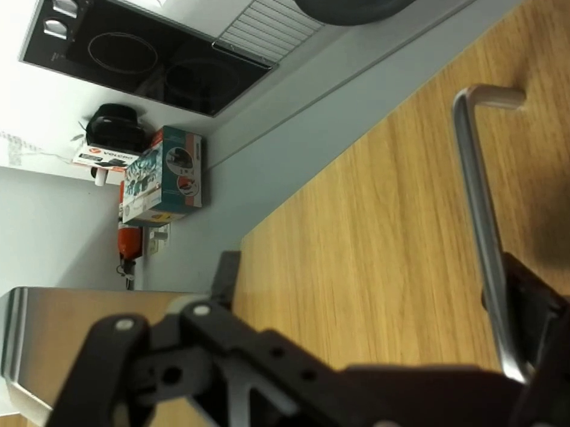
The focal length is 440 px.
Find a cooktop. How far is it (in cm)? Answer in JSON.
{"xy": [100, 41], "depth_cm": 93.9}
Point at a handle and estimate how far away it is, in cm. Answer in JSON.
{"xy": [512, 358], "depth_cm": 13.4}
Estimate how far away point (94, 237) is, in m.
1.67
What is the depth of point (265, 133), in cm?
116.9
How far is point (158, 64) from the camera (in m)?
1.03
